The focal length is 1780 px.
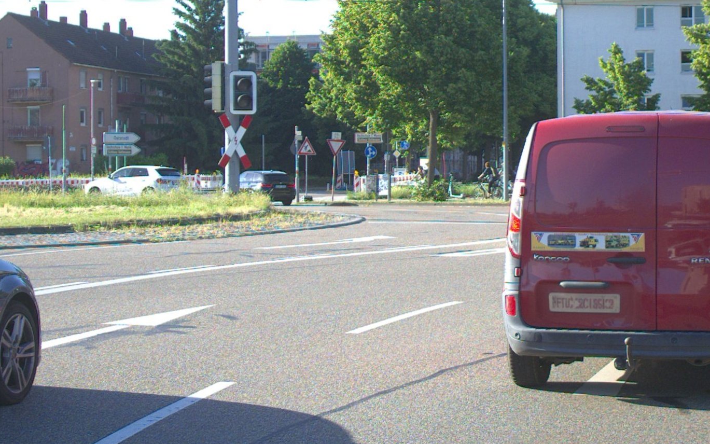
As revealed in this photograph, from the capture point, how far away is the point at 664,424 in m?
9.99

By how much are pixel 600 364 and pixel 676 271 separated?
0.70m

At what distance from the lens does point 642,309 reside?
33.8 feet

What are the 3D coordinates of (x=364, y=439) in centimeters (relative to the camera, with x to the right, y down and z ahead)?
(5, 116, 958)

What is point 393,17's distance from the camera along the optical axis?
70829mm

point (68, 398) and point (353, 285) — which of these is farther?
point (353, 285)

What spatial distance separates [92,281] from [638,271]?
33.0ft

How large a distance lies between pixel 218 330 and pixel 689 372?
5.46 m

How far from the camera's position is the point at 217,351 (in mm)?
13242

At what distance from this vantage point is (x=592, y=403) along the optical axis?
11.0 meters

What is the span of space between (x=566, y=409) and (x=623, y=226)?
120cm

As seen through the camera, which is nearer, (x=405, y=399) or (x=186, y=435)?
(x=186, y=435)

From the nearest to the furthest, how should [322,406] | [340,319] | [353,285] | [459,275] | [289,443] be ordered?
[289,443]
[322,406]
[340,319]
[353,285]
[459,275]

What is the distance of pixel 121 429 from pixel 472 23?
61.6 m

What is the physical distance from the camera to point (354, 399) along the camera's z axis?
435 inches

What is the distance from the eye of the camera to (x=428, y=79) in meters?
71.1

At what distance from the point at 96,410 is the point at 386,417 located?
5.58 ft

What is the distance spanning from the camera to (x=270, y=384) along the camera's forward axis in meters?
11.7

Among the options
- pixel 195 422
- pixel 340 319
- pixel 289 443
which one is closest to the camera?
pixel 289 443

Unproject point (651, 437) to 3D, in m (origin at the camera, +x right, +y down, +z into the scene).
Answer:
(1.61, 1.16, 9.65)

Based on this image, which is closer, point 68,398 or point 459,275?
point 68,398

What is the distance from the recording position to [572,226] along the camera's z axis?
34.3 feet

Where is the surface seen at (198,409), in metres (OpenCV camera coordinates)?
(-0.92, 1.10, 10.57)
